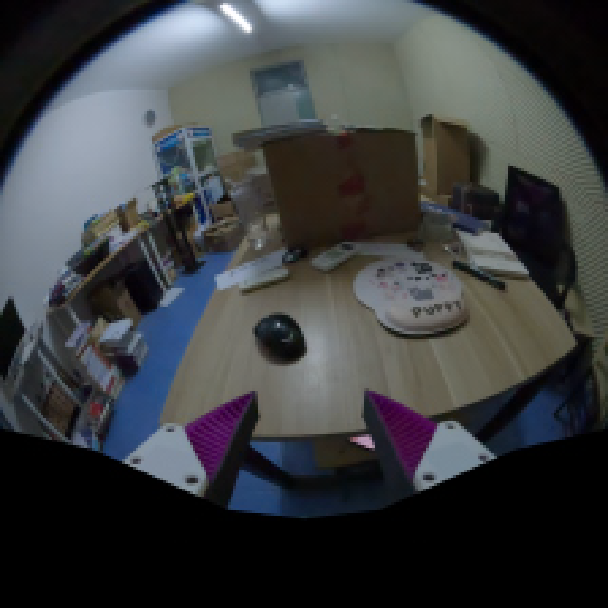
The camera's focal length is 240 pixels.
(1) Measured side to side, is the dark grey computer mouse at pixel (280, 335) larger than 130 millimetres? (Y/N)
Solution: N
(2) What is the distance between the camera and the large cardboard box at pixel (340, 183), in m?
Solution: 0.549 metres
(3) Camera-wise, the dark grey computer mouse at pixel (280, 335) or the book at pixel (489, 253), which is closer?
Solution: The dark grey computer mouse
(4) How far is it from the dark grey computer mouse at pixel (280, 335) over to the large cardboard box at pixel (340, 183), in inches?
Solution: 16.7 inches
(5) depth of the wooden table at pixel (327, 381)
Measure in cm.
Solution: 31.0 centimetres
